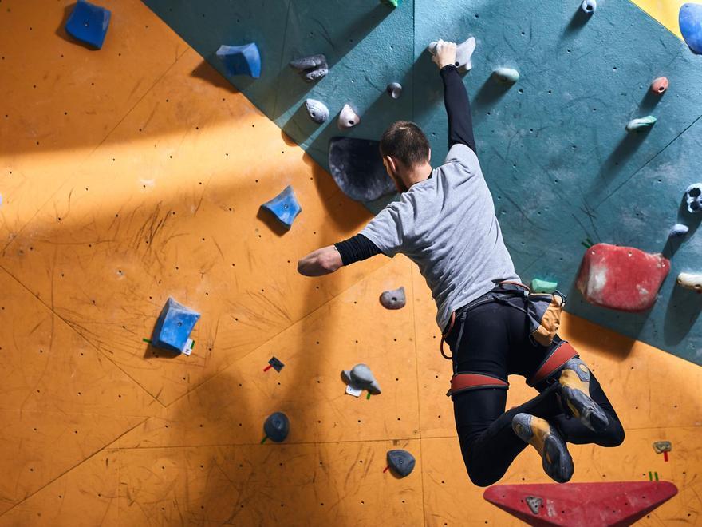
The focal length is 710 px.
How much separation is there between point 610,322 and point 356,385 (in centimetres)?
112

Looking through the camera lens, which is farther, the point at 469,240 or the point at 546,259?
the point at 546,259

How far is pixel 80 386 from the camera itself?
2900 mm

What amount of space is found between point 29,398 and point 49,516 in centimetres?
50

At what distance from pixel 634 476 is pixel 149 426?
82.5 inches

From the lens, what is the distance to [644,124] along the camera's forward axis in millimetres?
2742

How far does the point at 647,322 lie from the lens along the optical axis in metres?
3.02

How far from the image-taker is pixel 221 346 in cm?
295

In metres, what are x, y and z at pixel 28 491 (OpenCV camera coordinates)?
(-1.33, 0.94, 2.90)

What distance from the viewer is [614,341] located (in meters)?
3.05

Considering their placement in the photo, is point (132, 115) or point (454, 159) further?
point (132, 115)

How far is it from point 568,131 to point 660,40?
468mm

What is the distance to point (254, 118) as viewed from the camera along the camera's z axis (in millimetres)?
2914

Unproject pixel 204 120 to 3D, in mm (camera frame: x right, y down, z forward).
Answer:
(-598, -585, 2883)

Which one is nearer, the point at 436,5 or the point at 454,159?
the point at 454,159

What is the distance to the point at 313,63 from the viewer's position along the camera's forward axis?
2797 millimetres

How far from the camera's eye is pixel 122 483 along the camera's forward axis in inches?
116

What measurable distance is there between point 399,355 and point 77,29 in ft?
6.06

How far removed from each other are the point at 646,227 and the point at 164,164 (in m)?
1.99

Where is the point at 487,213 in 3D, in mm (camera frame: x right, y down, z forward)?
(434, -158, 2236)

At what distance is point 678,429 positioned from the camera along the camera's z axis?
10.1 ft
